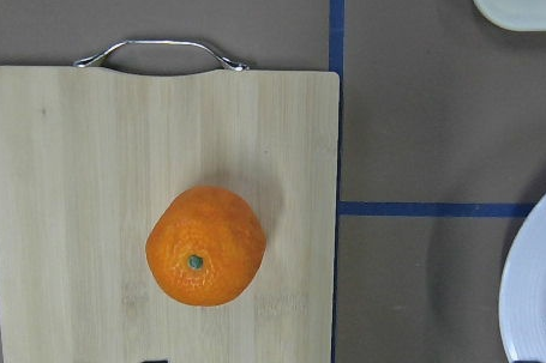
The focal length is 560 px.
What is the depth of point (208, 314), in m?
0.402
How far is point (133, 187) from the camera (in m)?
0.387
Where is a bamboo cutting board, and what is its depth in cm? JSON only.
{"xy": [93, 149], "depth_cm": 38.3}
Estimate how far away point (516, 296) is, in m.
0.367
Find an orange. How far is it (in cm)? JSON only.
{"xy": [204, 247], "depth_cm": 32.2}
